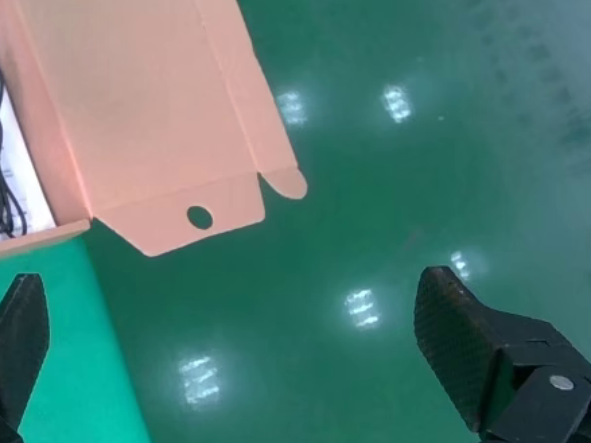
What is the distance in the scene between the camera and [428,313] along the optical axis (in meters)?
0.151

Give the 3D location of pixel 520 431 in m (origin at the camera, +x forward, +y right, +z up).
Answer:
(0.092, 0.033, -0.031)

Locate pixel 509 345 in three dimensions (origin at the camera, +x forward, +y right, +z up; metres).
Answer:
(0.120, 0.040, -0.024)

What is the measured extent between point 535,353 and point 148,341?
16.47 inches

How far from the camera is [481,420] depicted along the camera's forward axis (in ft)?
0.416

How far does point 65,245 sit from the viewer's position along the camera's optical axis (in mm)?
452

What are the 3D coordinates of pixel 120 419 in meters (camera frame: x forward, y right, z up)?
(0.444, -0.139, -0.158)

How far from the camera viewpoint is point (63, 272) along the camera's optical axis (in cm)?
44.5

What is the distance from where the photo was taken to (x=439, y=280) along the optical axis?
0.482 ft

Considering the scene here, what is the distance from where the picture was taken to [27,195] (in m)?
0.438

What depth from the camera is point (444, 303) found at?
0.142 meters

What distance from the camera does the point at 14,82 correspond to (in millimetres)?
447

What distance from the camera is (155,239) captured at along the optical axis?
49.4cm
